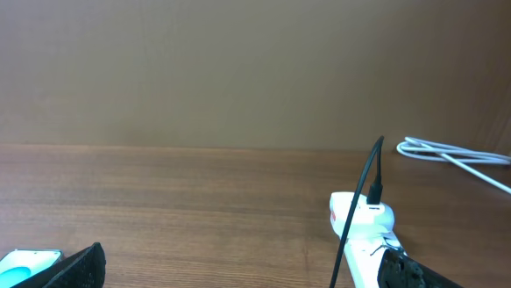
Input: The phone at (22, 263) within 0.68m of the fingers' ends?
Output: Yes.
